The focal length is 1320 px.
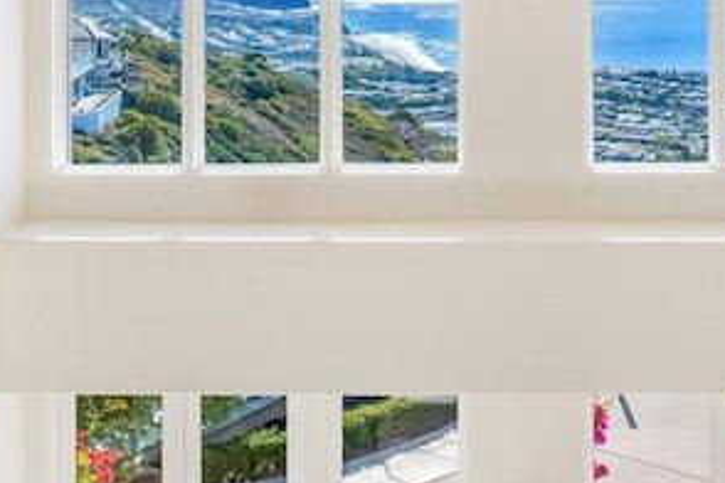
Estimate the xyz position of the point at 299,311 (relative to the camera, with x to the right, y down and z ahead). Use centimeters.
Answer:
(-29, 33, 628)

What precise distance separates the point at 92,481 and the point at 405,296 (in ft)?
7.85

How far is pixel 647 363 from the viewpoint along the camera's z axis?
20.0 feet

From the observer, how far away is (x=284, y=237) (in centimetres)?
644

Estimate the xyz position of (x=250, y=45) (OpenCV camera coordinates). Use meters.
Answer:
(-0.59, -1.05, 7.25)

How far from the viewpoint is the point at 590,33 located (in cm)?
688

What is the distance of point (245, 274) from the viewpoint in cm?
630

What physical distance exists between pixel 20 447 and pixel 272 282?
1941mm

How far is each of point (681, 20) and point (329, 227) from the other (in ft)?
7.09

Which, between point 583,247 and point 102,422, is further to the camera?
point 102,422

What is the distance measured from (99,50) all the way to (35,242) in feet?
4.40

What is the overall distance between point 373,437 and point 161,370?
146 centimetres

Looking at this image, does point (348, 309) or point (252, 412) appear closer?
point (348, 309)

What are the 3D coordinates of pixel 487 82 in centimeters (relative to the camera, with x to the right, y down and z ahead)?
(65, -83, 690)

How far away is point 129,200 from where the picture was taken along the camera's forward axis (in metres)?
7.20

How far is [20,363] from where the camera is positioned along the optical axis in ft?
21.4

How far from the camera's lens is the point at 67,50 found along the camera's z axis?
24.0 ft

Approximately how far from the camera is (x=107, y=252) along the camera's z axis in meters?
6.41

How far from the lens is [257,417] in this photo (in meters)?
7.42

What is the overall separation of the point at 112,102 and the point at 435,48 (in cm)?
176
